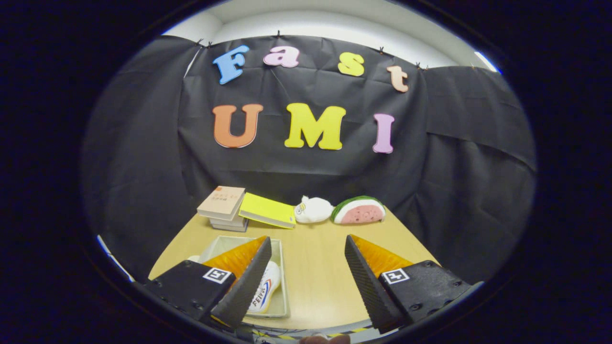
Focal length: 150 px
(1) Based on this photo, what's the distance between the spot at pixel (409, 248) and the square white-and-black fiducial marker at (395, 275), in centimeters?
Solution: 53.4 cm or so.
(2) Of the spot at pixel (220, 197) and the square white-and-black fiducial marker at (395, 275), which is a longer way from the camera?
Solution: I think the spot at pixel (220, 197).
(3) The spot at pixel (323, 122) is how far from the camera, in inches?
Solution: The camera is 29.2 in from the spot at pixel (323, 122).
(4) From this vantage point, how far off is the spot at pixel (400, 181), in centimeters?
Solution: 83.3 cm, roughly.
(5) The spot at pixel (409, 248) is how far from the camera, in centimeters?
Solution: Approximately 41.4 cm.
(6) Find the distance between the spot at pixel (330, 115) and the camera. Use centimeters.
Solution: 73.2 cm, roughly.
